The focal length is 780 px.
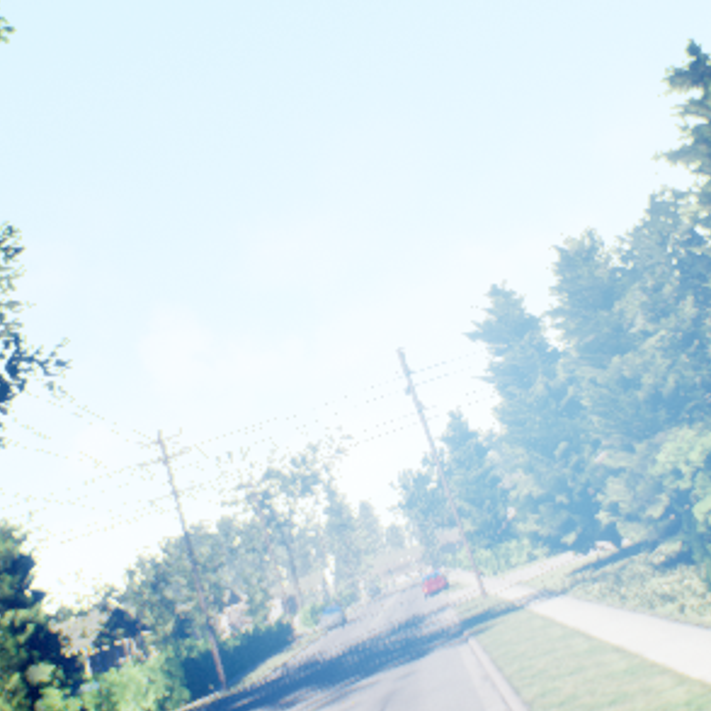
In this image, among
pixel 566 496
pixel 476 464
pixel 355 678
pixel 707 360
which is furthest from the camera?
pixel 476 464

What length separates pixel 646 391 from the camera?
829 inches

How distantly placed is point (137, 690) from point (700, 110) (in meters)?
31.6

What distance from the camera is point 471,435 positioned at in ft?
191

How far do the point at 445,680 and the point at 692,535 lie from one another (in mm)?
7288

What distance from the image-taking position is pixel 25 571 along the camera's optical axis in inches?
1492

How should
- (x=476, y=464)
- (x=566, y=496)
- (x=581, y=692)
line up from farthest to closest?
(x=476, y=464) → (x=566, y=496) → (x=581, y=692)

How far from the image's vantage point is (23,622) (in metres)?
36.6

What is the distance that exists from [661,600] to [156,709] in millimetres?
26129

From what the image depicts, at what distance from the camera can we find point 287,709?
21058 millimetres

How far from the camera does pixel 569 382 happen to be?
32470mm

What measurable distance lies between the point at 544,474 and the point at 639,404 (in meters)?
10.0

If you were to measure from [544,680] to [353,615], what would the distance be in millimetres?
63859

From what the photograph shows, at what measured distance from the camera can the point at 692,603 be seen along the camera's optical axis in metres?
14.6

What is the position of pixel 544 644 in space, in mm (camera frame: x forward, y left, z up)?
(15561, -3948, -5927)

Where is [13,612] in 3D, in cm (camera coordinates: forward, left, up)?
(3657, 1518, -1167)

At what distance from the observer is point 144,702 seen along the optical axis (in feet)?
114

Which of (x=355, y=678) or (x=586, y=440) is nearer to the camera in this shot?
(x=355, y=678)

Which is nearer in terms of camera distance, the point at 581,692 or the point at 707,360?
the point at 581,692

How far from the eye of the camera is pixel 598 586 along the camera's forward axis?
23379 mm

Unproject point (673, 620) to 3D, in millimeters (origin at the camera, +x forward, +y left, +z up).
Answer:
(13105, -5616, -4645)

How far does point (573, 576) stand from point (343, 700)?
43.5ft
